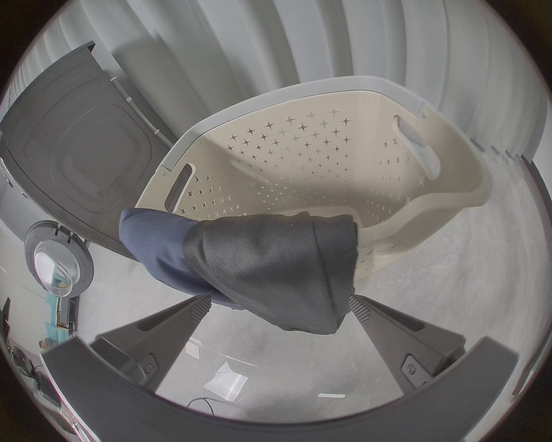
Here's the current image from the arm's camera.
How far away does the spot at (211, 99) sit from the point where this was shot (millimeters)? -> approx. 404 millimeters
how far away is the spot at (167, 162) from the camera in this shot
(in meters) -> approx. 0.218 meters
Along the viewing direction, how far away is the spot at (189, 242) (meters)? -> approx. 0.108 meters
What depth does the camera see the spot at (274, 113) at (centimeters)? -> approx. 23.5 centimeters
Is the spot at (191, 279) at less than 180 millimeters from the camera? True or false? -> true
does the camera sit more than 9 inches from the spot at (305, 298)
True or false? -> false
